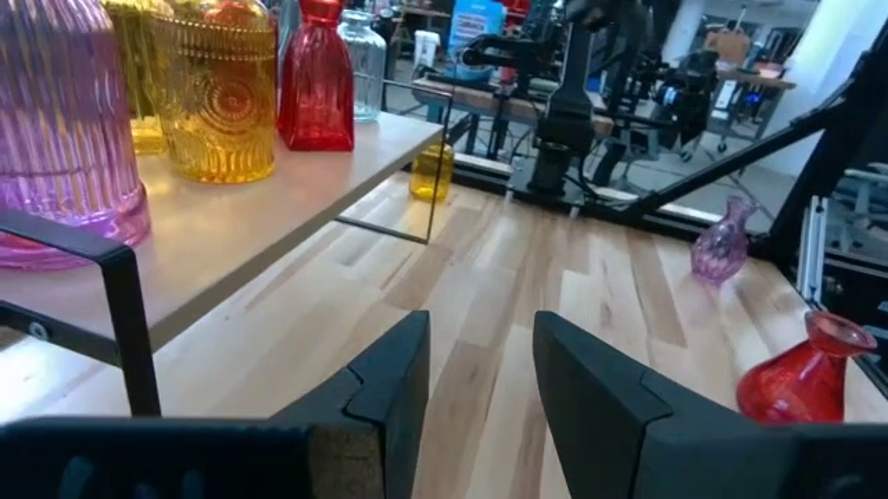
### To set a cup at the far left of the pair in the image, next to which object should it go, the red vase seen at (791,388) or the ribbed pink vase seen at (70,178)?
The ribbed pink vase

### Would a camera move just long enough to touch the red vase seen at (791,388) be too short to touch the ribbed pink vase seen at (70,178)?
No

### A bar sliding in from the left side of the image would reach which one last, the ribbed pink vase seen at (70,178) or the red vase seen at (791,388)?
The red vase

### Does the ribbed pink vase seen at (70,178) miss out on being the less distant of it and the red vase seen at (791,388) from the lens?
No

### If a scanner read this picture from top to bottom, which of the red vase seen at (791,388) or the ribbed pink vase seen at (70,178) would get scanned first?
The ribbed pink vase

